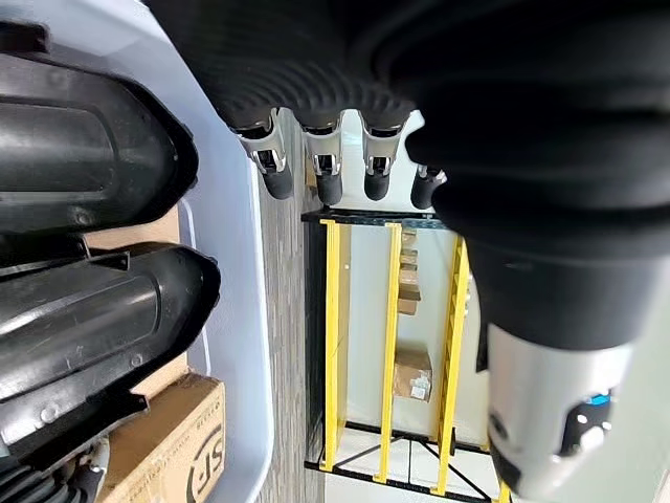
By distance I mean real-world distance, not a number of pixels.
<question>Tell me how far it is between the spot at <253, 56> and the spot at <546, 330>.</question>
<answer>About 0.081m.</answer>
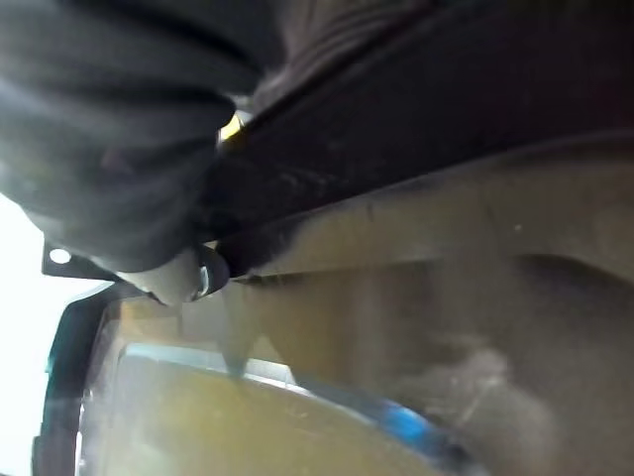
<question>Tell me how far it is between the spot at <448, 77> and the spot at <298, 190>.</question>
<answer>About 0.052m.</answer>
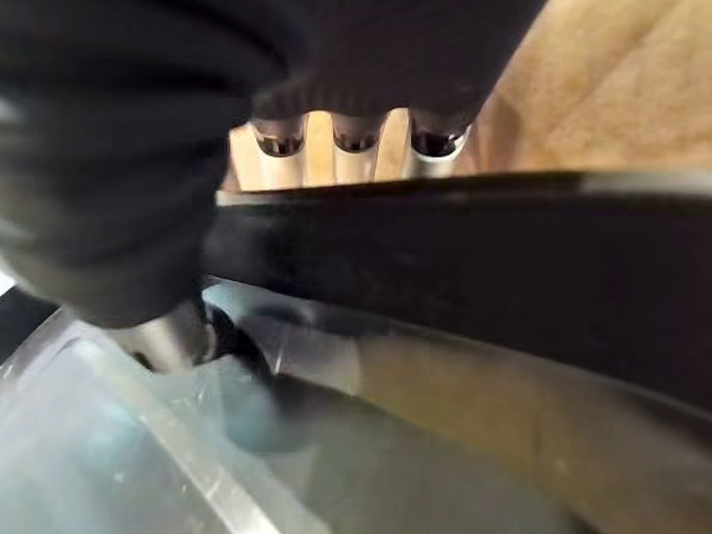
<question>Tell me how far it is between the spot at <333, 342> and the spot at <403, 40>.</question>
<answer>About 0.070m.</answer>
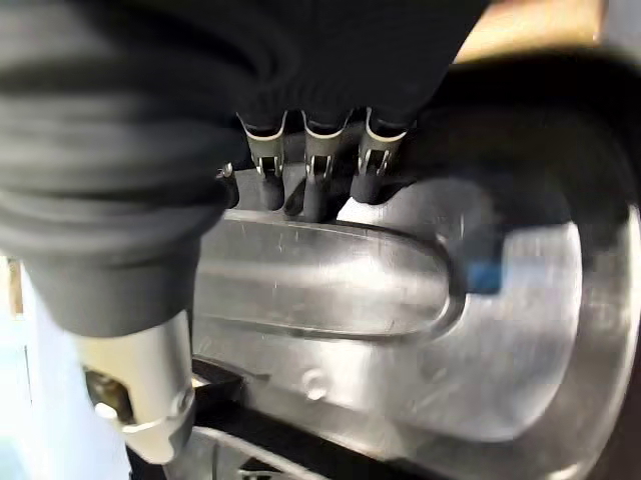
<question>Tell me how far it is between the spot at <495, 407> and the spot at <404, 259>.</question>
<answer>About 0.068m.</answer>
